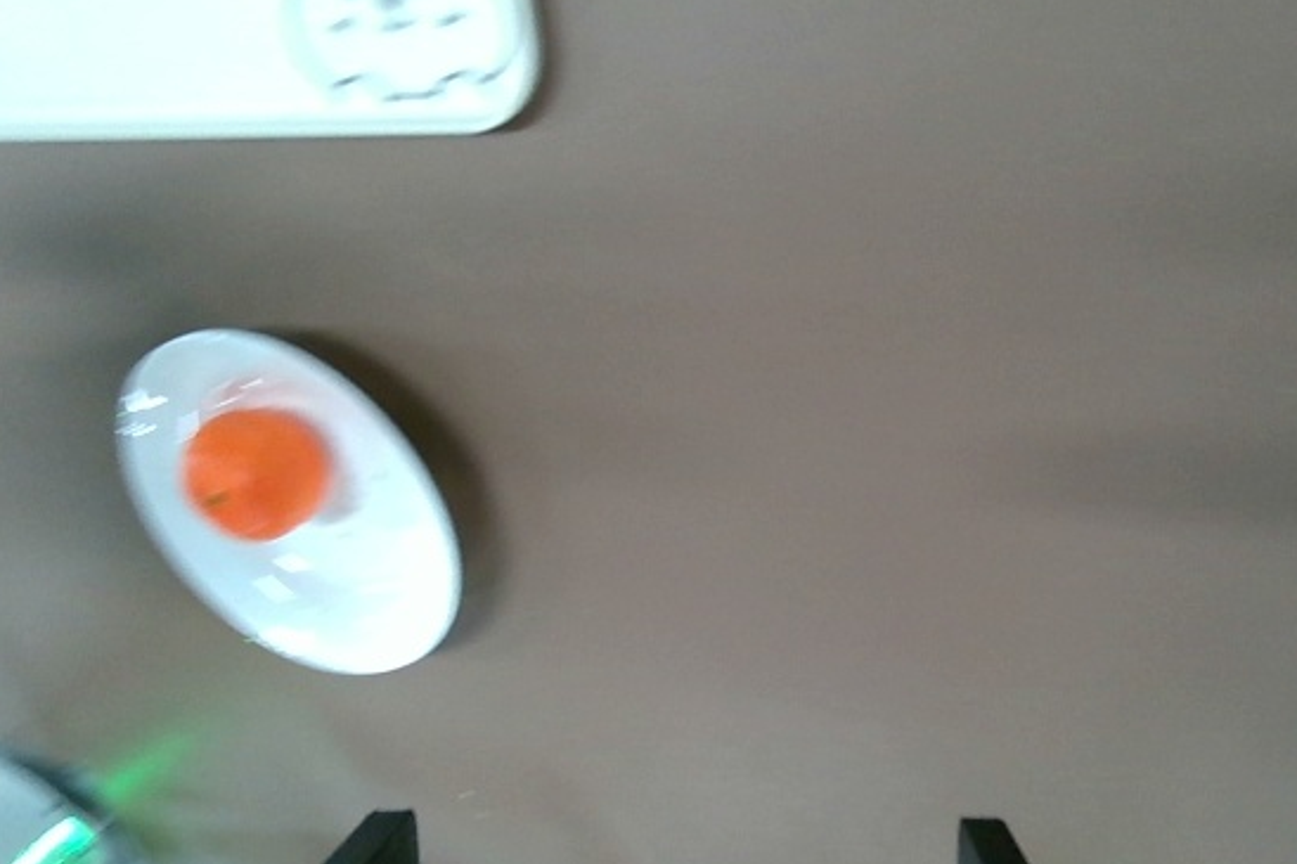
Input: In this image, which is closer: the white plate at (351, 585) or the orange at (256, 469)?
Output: the orange
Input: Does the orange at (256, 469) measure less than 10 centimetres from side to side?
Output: yes
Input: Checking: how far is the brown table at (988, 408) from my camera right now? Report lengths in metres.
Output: 0.399 metres
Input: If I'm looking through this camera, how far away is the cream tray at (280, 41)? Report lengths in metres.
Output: 0.419 metres
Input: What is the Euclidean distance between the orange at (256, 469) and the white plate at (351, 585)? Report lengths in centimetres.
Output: 11.4 centimetres
